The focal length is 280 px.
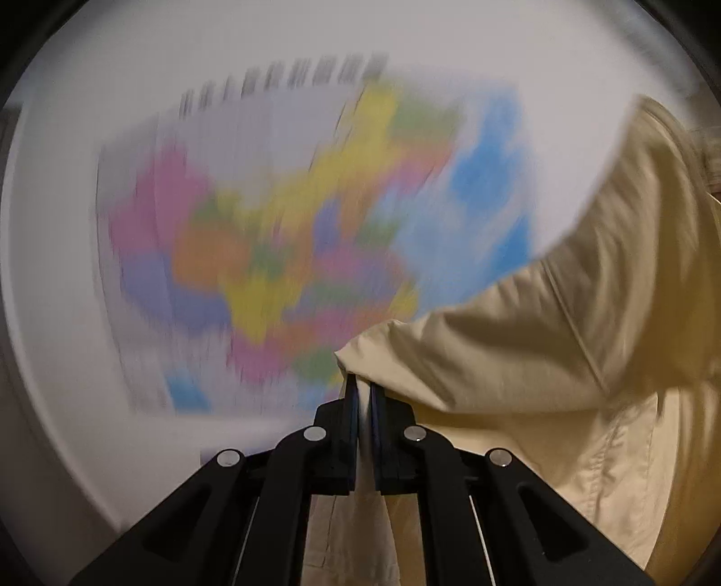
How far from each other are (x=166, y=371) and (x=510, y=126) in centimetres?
77.1

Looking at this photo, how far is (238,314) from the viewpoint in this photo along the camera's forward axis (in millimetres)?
419

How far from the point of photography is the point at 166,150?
0.285 m

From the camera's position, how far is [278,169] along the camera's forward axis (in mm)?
331

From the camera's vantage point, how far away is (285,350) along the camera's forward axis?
1.465 ft

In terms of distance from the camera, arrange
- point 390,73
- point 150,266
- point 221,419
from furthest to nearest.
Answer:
point 221,419 → point 150,266 → point 390,73

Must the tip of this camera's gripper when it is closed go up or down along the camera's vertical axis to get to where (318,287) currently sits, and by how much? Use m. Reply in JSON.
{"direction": "up", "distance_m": 0.071}

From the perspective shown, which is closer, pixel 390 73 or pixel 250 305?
pixel 390 73

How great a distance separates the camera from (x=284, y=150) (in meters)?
0.320

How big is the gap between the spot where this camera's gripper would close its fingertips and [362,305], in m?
0.304

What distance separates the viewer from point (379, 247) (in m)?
0.399

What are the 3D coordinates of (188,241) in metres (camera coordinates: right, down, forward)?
(-0.263, -0.105, 0.354)

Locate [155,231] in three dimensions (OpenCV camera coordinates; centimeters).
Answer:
(-32.3, -12.5, 33.7)

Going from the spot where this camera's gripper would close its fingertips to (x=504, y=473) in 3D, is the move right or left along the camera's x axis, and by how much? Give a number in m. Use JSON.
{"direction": "right", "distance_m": 0.037}

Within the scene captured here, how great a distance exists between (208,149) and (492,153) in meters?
0.425

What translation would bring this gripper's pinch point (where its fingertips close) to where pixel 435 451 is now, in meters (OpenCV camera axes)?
(0.020, 0.003, -0.063)

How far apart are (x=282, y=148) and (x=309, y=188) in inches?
2.74

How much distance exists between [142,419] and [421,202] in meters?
0.760

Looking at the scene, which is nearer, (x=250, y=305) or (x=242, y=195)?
(x=242, y=195)

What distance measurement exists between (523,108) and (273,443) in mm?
779

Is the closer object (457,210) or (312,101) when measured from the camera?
(312,101)

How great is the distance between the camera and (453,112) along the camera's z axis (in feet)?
1.059

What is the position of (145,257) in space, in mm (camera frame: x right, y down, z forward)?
(-355, -89, 350)

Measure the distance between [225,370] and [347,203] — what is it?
1.151 ft

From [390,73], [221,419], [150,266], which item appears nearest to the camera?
[390,73]

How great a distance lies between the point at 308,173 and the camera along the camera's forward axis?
341 millimetres

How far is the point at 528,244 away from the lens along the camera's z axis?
1.384 feet
